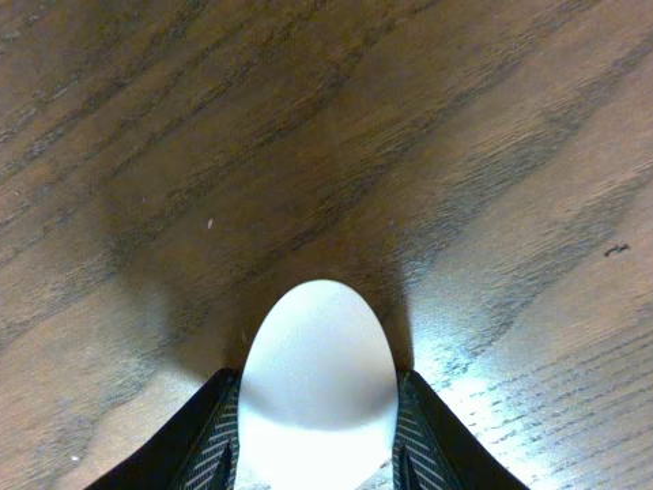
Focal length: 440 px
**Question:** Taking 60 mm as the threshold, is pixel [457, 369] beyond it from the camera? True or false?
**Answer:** True.

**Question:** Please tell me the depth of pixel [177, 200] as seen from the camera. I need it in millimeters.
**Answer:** 81 mm.

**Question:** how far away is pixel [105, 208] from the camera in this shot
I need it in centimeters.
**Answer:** 8.1 cm.

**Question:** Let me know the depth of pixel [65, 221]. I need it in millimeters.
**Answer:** 82 mm.

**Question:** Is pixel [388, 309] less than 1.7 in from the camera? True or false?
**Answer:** False.

